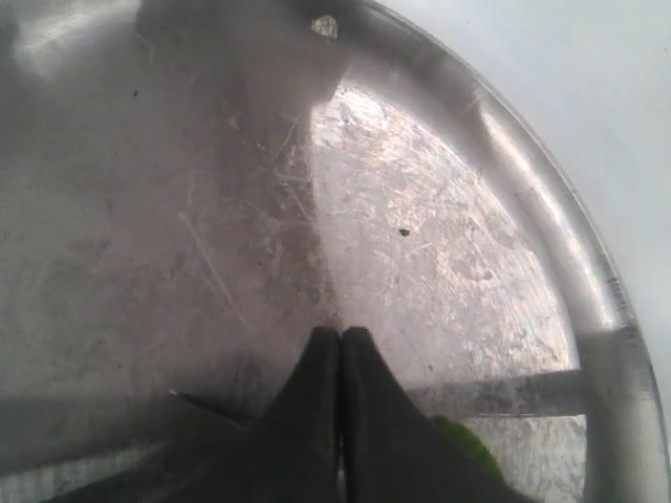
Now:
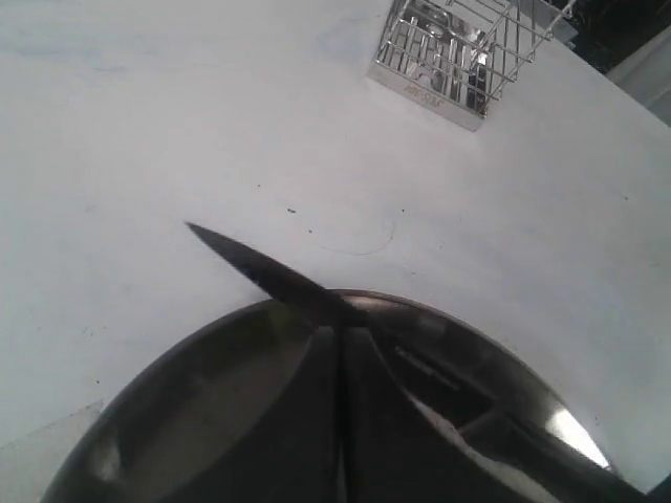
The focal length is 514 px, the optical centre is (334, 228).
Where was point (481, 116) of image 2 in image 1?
out of view
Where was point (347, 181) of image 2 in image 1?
out of view
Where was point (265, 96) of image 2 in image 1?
out of view
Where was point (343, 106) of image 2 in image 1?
out of view
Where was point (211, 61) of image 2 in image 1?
out of view
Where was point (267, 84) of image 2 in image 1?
out of view
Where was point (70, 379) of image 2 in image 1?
out of view
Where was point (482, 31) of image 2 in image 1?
out of view
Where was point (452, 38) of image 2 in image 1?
out of view
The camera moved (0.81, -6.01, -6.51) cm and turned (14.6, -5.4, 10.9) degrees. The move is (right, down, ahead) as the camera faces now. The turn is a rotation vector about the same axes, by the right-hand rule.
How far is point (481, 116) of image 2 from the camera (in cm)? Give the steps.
In image 1: out of view, so can't triangulate
Estimated depth ≈ 41.2 cm
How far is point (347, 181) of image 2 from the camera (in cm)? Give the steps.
In image 1: out of view, so can't triangulate
Estimated depth ≈ 32.3 cm
